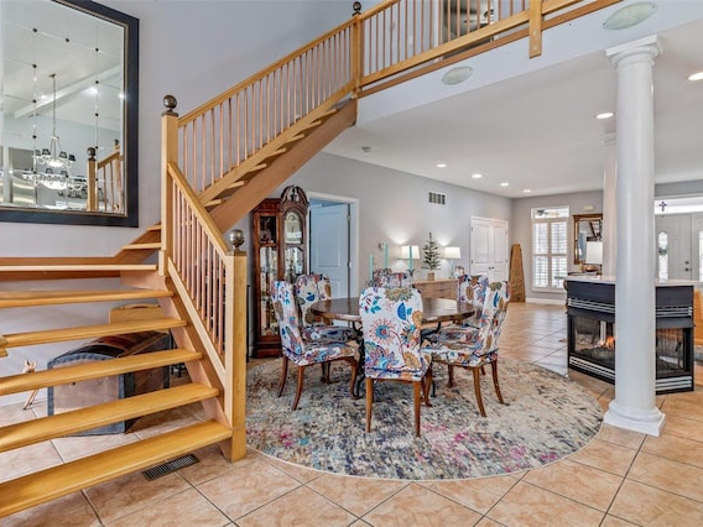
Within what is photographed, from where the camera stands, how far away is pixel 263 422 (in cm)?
292

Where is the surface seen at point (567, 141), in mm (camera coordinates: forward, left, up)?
(5240, -2875, 1620)

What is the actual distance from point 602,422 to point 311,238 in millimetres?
5013

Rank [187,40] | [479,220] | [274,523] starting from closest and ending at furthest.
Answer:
[274,523] < [187,40] < [479,220]

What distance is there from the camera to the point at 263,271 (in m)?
4.89

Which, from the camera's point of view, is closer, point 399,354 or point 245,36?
point 399,354

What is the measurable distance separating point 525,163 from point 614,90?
115 inches

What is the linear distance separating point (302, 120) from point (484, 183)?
5.13m

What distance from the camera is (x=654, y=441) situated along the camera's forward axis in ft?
8.45

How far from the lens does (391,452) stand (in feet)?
8.04

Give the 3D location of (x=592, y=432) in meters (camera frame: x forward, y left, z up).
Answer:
(2.70, -1.65, -1.16)

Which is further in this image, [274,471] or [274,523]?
[274,471]

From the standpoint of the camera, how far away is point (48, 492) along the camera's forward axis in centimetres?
182

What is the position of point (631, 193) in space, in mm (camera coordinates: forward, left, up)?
(2770, -1980, 493)

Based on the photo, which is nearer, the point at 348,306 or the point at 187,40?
the point at 348,306

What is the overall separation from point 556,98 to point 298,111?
2962 millimetres

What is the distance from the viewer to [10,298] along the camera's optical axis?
7.87 ft

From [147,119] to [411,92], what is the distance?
2.66 metres

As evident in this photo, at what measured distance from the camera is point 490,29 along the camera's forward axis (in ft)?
11.7

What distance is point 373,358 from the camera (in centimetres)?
276

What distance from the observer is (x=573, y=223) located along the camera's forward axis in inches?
363

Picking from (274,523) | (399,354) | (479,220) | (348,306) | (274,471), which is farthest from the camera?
(479,220)

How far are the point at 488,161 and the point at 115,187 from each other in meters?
5.16
